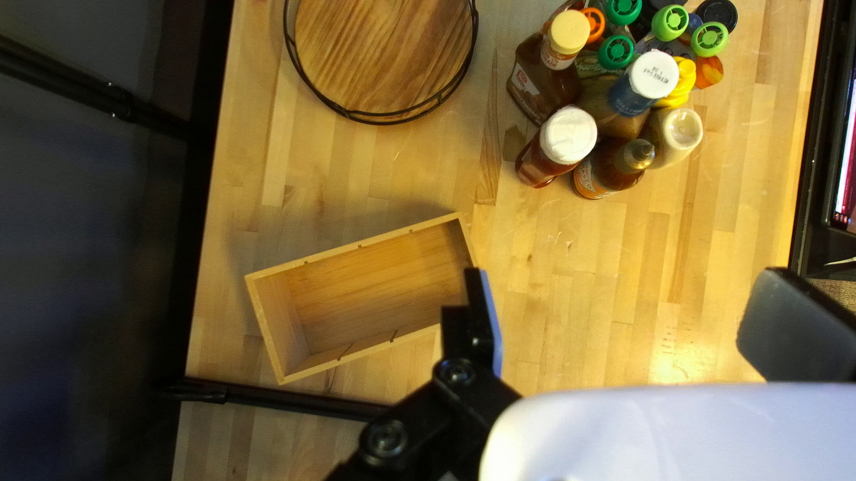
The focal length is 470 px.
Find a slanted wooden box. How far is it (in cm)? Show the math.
Pixel: (346, 301)
Endpoints: (261, 330), (474, 264)
Span in the image = sqrt((474 - 261)**2 + (330 - 264)**2) = 223 px
Physical span ~ 26.7 cm
Depth = focal length * physical span / span in the image = 470 * 26.7 / 223 = 56.3 cm
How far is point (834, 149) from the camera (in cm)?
59.0
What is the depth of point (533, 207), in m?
0.614
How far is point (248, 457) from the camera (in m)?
0.624
